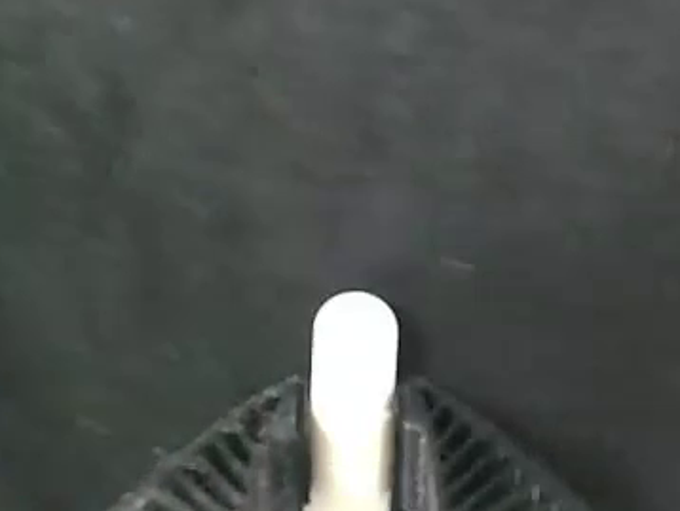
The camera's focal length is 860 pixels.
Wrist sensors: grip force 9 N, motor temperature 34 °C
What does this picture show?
A robot gripper with black ribbed fingers is holding a bright white object with a rounded end over a dark surface.
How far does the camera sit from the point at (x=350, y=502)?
Approximately 12.1 cm.
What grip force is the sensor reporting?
9 N
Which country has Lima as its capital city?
Lima is the capital of Peru.
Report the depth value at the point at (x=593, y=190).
Approximately 11.4 cm.
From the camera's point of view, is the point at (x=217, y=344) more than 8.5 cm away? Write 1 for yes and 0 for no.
1
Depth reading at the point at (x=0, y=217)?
Approximately 13.4 cm.
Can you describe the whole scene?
Two black, ribbed gripper fingers reach in from the bottom of the view and close around a pale object with a rounded, very bright white end. Behind it is a dark grey surface with a few faint light marks. The rest of the surface looks empty.
